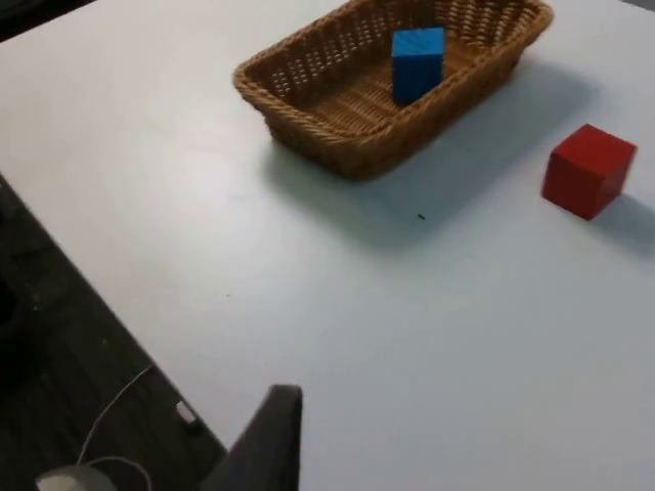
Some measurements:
Q1. How far off is the blue cube seen at (419, 63) from whoever took this picture? A rough figure will do. Write numbers in words.
A1. twenty-four inches

Q2. What distance is there between the red cube seen at (588, 170) and point (130, 94)? A rough figure will do. Write numbers in words.
A2. twenty inches

Q3. How far off is the red cube seen at (588, 170) from whoever took this picture? A rough figure will do. Write numbers in words.
A3. twenty inches

Q4. Find the distance between point (130, 94) and the camera. A rough figure will do. Write numbers in words.
A4. twenty-nine inches

Q5. Tell me the distance between the camera and point (530, 34). A rough figure will do. Write numbers in words.
A5. twenty-four inches

Q6. Checking: how far is point (500, 241) from my camera right now? A rough figure will do. Write numbers in words.
A6. twenty-one inches

Q7. Looking at this photo, is point (314, 85) or point (81, 306) farther from where the picture was taken?
A7. point (81, 306)

Q8. Point (398, 381) — depth? A rough figure will do. Write numbers in words.
A8. seventeen inches

